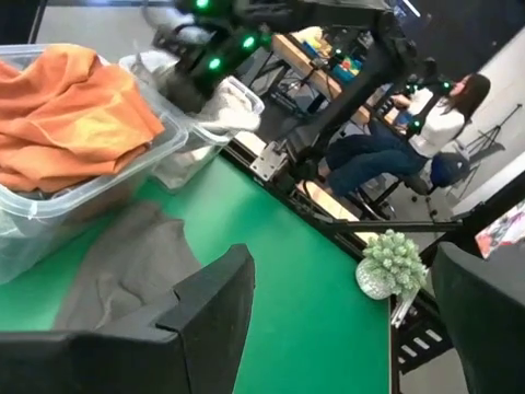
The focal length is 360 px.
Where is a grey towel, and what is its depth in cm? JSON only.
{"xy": [139, 258], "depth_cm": 47.9}
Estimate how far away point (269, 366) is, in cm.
53.8
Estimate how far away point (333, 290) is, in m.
0.756
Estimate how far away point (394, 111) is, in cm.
219.8
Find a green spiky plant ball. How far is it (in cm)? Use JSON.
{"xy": [392, 258], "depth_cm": 83.2}
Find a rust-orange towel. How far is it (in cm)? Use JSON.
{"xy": [61, 124], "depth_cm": 36.3}
